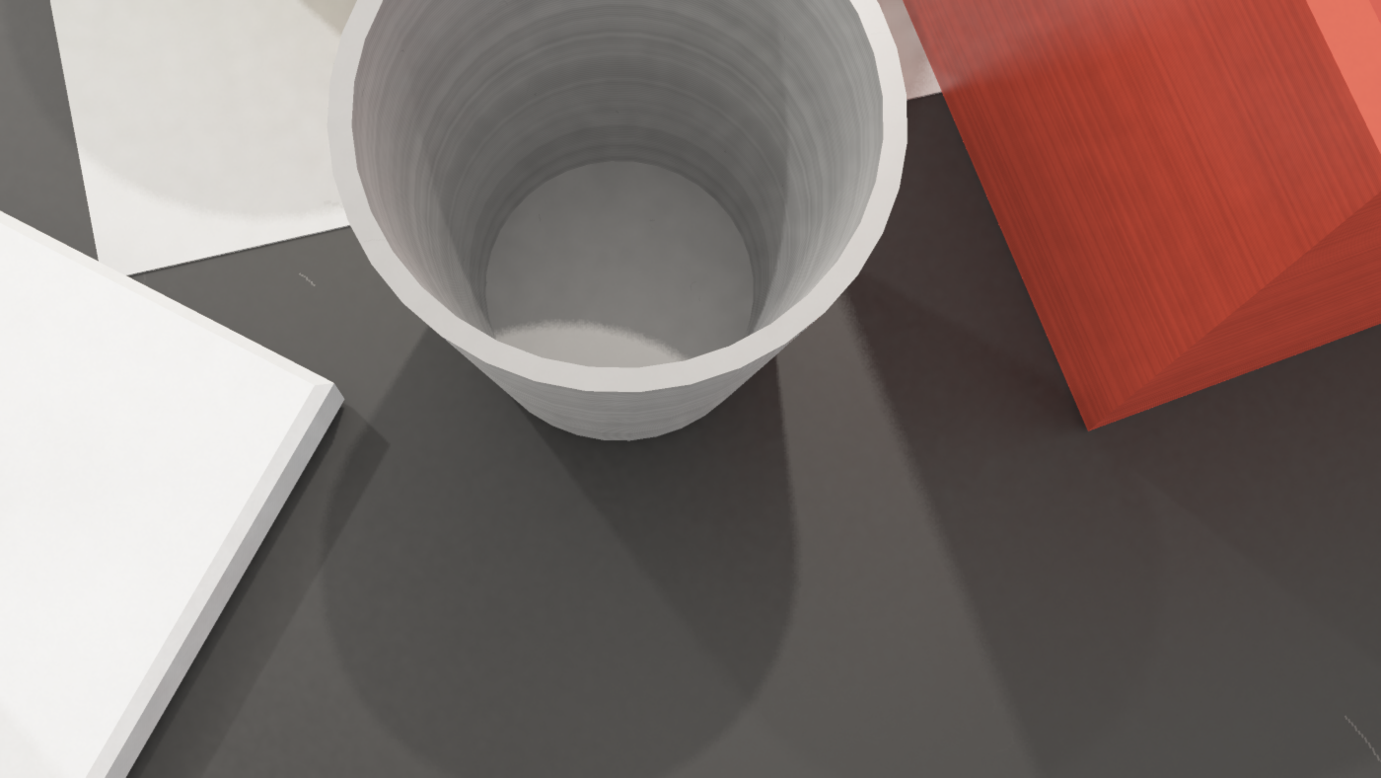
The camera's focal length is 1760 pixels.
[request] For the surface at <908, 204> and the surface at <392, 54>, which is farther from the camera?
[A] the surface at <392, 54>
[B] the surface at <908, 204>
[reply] B
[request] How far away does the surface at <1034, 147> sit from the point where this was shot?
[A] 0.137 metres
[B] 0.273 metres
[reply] B
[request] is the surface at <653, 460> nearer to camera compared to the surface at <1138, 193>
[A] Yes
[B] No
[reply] B
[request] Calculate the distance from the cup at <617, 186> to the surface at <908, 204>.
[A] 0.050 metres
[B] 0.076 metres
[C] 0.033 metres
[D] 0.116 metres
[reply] A
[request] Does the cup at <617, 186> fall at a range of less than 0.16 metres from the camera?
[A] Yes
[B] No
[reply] B
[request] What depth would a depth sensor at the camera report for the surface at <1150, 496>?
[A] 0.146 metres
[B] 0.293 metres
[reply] B
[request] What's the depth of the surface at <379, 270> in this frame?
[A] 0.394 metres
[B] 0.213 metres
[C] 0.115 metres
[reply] B
